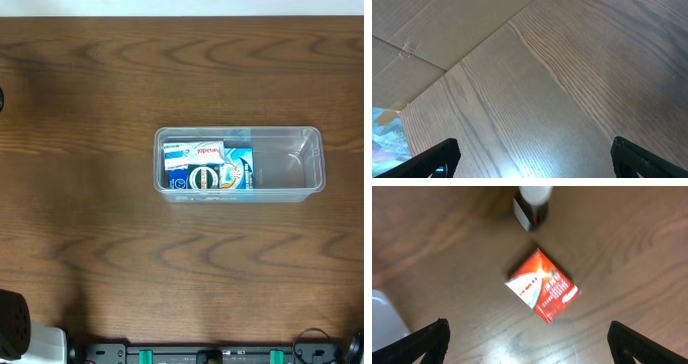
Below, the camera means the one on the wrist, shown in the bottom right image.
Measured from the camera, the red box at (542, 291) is 22.7 cm away.
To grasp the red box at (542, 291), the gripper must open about 8.6 cm.
